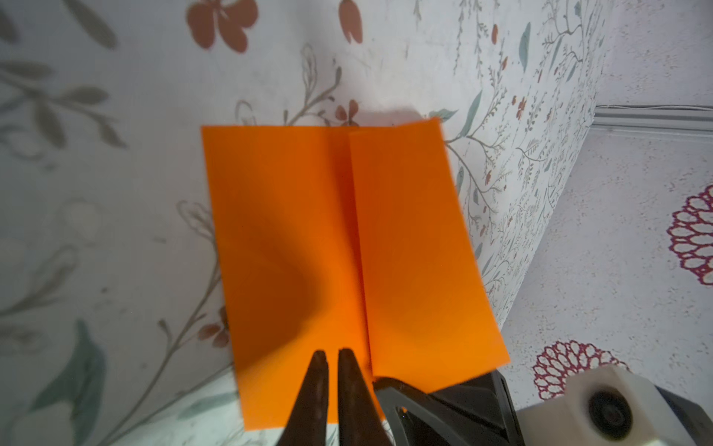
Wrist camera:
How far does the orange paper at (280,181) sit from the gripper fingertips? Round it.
~3 inches

